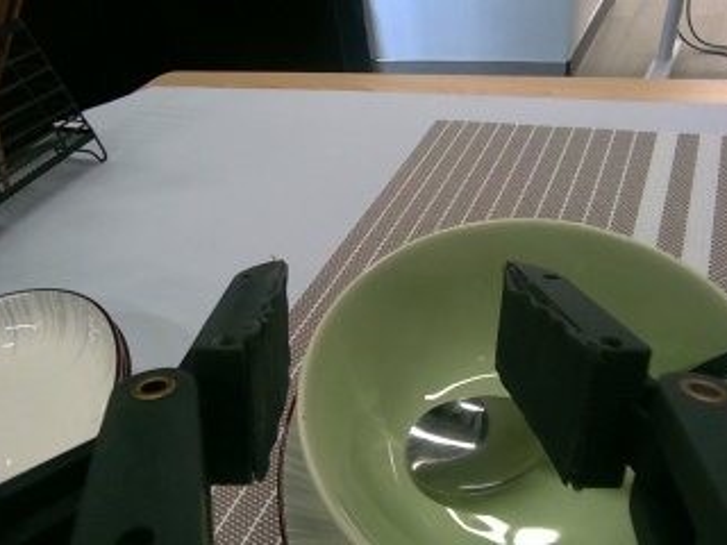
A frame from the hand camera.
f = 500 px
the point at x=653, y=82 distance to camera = 0.403 m
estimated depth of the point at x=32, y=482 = 0.059 m
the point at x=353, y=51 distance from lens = 1.730 m
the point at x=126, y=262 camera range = 0.333 m
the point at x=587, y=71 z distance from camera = 1.713 m
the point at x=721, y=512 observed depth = 0.049 m
